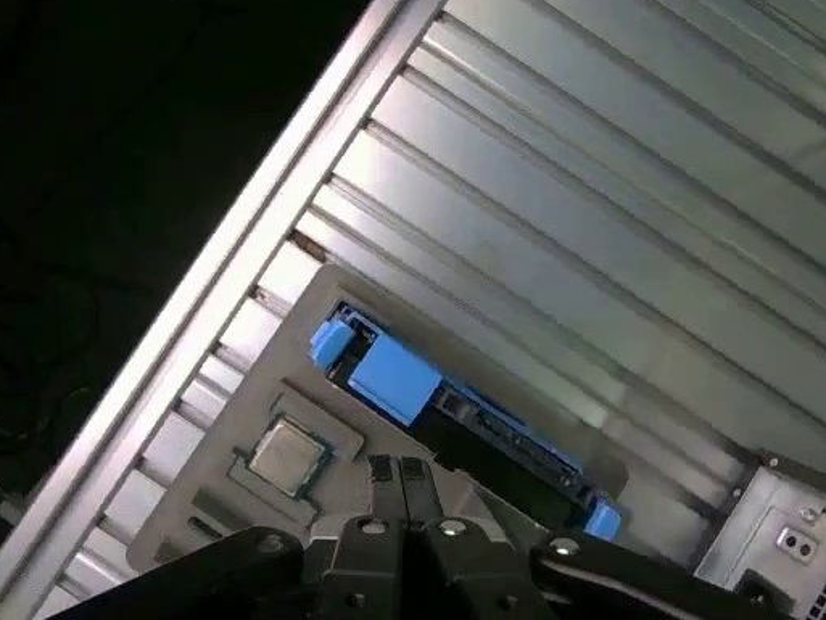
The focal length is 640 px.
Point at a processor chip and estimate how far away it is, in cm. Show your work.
Location: (289, 454)
Edge pixels: (261, 439), (312, 473)
Apparent span = √((312 - 261)² + (473 - 439)²) = 61 px
True span ≈ 3.4 cm
Distance = focal length · true span / apparent span = 640 · 3.4 / 61 = 35.7 cm
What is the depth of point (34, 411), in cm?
117.4
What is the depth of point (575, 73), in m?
0.385
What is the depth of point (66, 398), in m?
1.174
